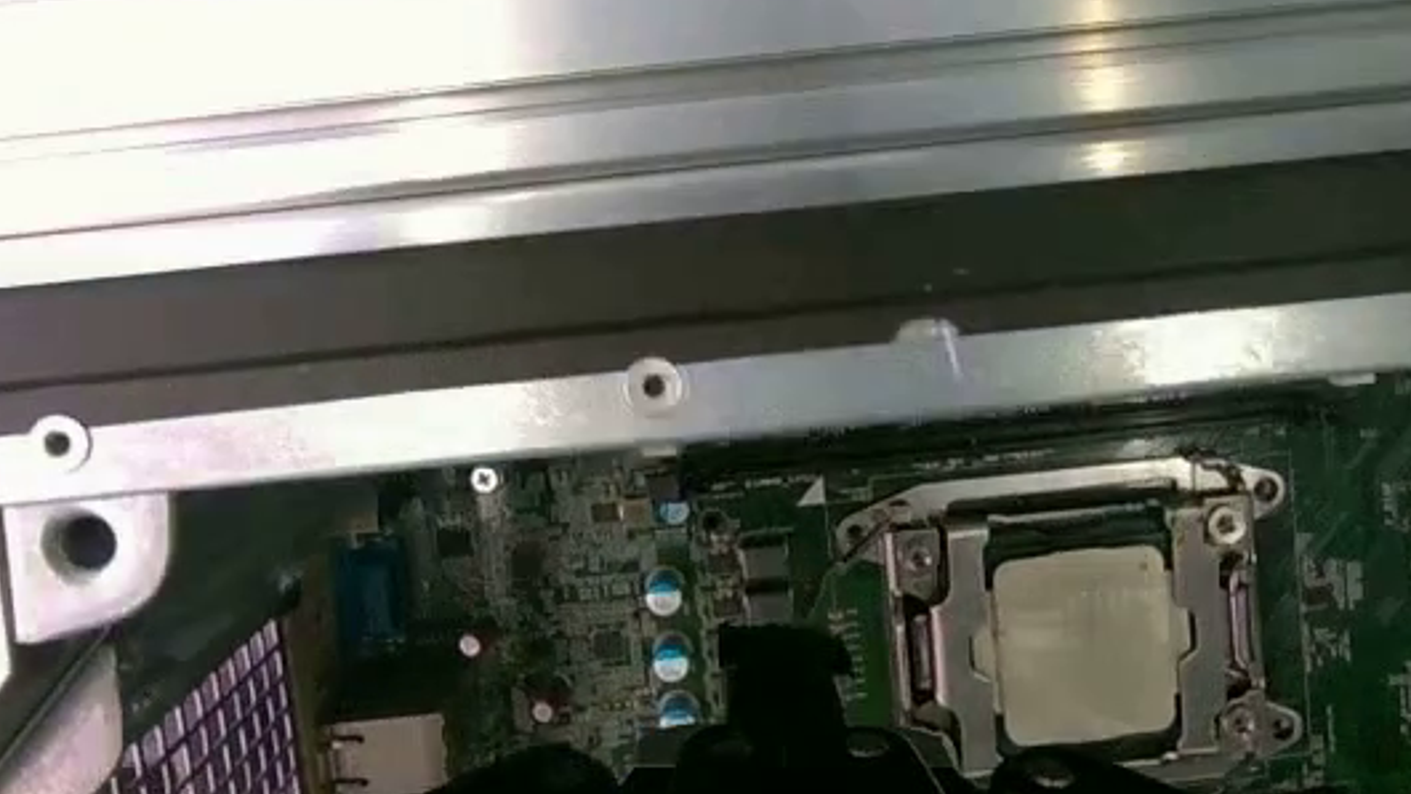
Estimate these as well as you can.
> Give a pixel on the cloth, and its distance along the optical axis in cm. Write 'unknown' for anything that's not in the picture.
unknown
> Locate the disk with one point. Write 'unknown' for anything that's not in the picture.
unknown
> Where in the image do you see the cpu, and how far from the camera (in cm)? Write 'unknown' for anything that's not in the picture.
column 1090, row 646, 23.5 centimeters
